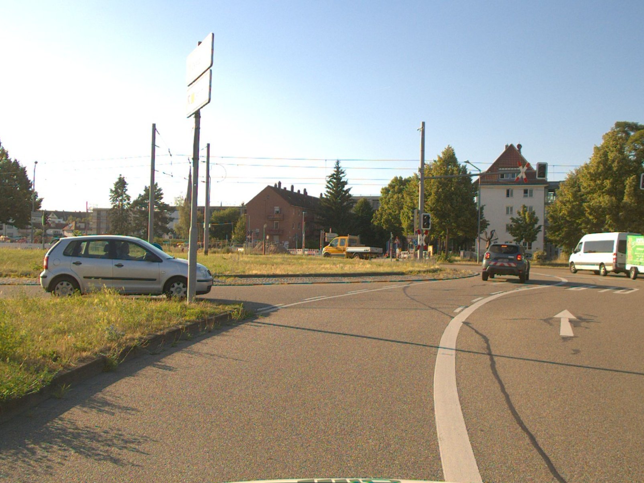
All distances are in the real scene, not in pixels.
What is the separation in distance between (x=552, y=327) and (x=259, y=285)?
10.0m

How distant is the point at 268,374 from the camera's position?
7.33 metres

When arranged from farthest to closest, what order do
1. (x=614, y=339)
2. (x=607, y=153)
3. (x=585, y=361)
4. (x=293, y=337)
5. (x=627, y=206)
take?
(x=607, y=153), (x=627, y=206), (x=614, y=339), (x=293, y=337), (x=585, y=361)

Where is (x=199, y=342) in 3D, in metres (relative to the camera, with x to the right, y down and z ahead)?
(-1.73, 1.37, 9.21)

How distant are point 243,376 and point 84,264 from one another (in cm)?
851

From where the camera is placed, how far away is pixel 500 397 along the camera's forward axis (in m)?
6.77

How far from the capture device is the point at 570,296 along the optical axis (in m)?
20.4

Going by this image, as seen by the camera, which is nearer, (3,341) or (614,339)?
(3,341)

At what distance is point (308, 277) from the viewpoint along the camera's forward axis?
939 inches

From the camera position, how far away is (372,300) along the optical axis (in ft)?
55.4

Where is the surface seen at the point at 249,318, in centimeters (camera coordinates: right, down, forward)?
(-136, 138, 1225)

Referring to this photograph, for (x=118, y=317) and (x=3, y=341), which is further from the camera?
(x=118, y=317)

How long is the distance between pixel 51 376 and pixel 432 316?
993 cm

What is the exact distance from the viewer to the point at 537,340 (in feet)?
36.5

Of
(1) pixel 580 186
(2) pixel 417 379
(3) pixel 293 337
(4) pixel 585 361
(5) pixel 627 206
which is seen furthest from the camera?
(1) pixel 580 186

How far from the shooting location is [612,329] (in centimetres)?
1283

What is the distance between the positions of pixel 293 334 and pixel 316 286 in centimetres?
1020

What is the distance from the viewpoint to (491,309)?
15.8 metres

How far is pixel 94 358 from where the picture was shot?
6958 mm

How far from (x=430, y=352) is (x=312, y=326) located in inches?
108

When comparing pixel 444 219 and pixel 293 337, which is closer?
pixel 293 337

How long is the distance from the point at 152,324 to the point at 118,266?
5.61 m

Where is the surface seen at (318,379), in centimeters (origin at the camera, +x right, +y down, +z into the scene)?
(-4, 145, 717)
